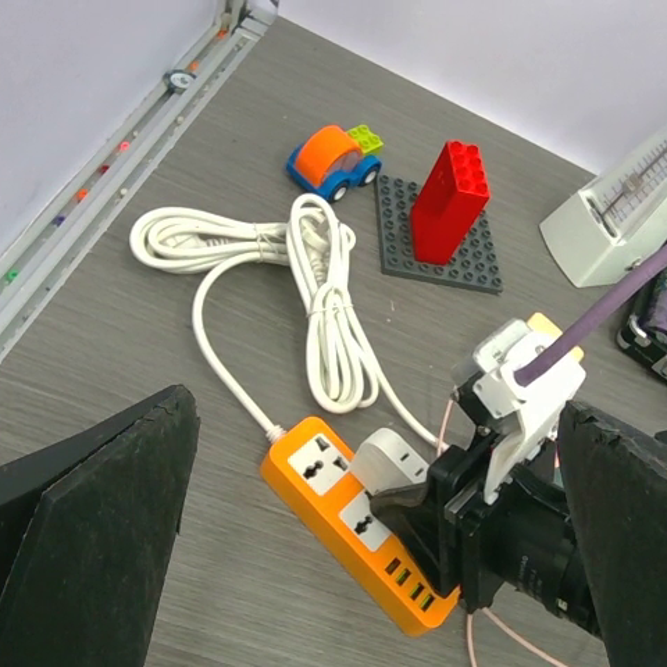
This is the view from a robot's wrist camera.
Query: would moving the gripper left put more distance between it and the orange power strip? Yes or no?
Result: no
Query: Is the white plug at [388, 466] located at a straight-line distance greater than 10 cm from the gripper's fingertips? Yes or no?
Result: yes
